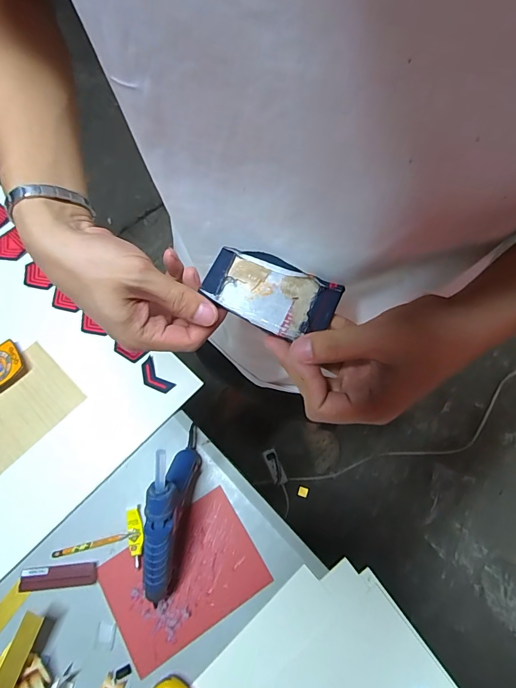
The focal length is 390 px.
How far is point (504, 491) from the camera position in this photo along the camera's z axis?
1.203 m

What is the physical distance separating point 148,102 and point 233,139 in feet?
0.188

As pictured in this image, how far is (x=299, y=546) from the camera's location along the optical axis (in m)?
0.523

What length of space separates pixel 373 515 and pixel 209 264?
1.093 meters

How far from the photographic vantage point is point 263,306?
28.8cm

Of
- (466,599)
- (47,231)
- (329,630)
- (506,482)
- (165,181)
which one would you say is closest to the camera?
(47,231)

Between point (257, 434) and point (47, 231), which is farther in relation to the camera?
point (257, 434)

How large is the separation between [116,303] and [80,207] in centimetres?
8.6

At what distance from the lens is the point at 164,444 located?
579 millimetres

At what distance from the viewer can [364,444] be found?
1.254m

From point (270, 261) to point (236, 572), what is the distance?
1.402 feet

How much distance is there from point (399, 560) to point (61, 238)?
122.1cm

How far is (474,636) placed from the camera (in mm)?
1059

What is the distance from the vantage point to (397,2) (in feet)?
0.482

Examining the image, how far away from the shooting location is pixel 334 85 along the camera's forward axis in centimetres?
18.4

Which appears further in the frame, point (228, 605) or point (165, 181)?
point (228, 605)

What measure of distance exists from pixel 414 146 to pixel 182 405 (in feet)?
1.612

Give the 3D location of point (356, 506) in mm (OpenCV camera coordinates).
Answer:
(300, 498, 1196)

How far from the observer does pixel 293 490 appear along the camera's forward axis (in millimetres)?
1217

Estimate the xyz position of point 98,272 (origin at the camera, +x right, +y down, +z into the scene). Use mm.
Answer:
(-106, -48, 259)

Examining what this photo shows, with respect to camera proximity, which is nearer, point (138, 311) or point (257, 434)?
point (138, 311)

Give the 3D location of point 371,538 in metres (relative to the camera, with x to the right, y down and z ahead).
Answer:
(0.335, 0.575, 1.150)

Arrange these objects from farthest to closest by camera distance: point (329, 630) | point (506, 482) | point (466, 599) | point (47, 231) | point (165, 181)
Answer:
point (506, 482), point (466, 599), point (329, 630), point (165, 181), point (47, 231)
